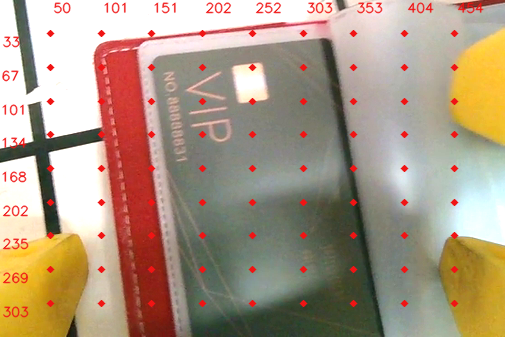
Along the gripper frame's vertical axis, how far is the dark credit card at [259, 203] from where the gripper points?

Target offset 0.4 inches up.

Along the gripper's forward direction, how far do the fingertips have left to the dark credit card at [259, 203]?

0.3 inches in the pointing direction.

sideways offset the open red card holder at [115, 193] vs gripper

For the open red card holder at [115, 193]: 1.5 inches left.

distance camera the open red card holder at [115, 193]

The open red card holder at [115, 193] sits about 3.7 inches away.

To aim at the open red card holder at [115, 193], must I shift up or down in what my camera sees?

The gripper should go up.

